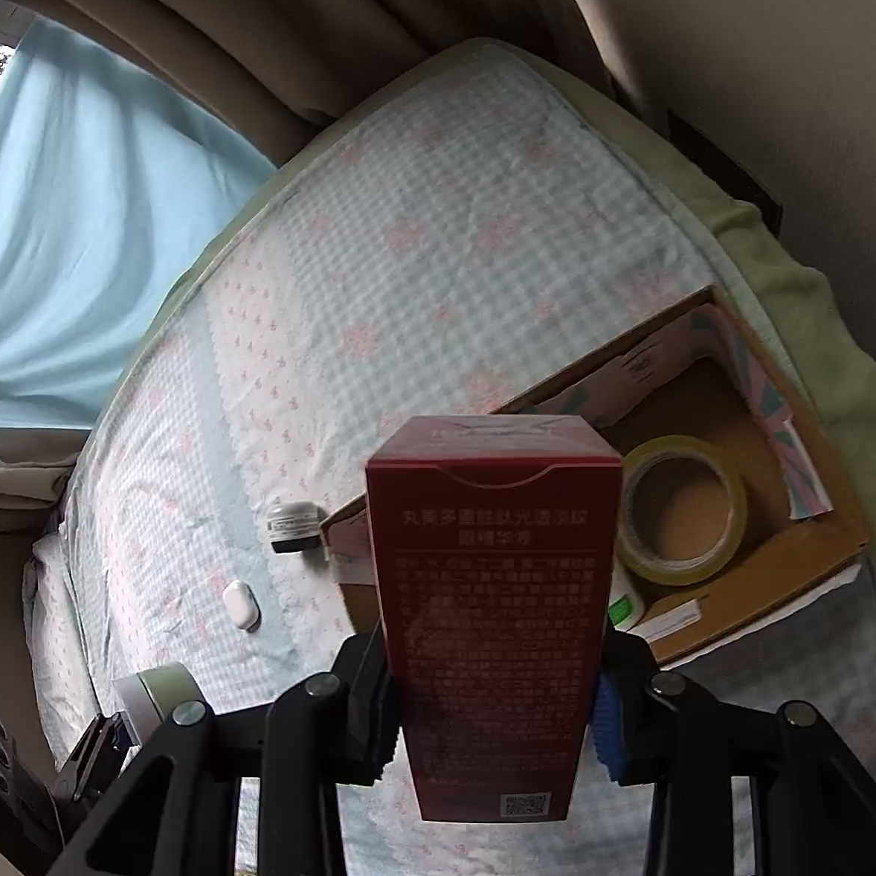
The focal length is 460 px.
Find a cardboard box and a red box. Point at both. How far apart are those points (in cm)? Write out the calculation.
Cardboard box: at (785, 556), depth ≈ 22.6 cm
Red box: at (491, 515), depth ≈ 7.2 cm
Gap in the image plane ≈ 17.7 cm
Depth gap = 22.6 − 7.2 = 15.4 cm
Distance = √(gap in the image plane² + depth gap²) = √(17.7² + 15.4²) = 23.5 cm
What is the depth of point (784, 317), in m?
0.29
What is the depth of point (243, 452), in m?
0.52
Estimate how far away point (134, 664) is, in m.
0.65
